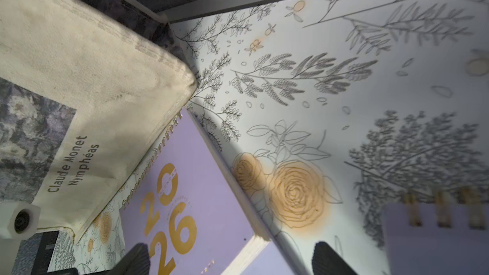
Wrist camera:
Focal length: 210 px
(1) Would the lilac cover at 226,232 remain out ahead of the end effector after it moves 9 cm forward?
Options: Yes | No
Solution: No
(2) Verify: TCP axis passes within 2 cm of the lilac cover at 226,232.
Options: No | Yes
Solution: No
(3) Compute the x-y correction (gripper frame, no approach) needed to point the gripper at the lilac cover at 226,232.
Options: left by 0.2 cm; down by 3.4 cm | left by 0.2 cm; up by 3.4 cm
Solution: left by 0.2 cm; down by 3.4 cm
